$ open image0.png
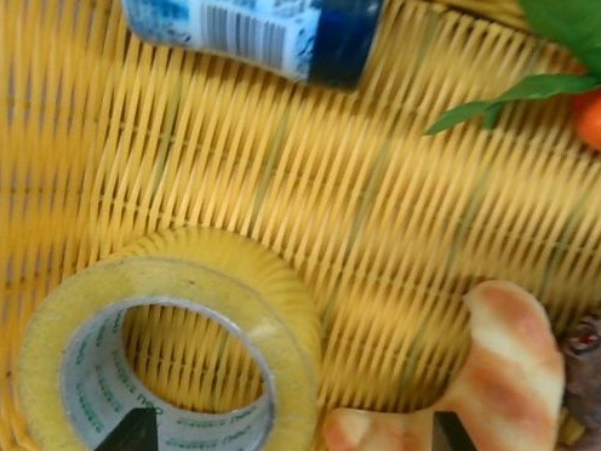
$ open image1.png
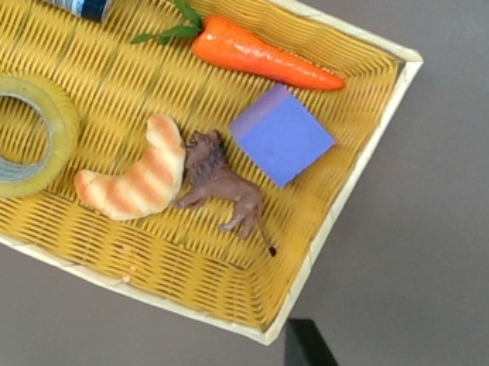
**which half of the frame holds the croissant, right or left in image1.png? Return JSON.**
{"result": "left"}

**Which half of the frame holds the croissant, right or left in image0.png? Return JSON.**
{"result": "right"}

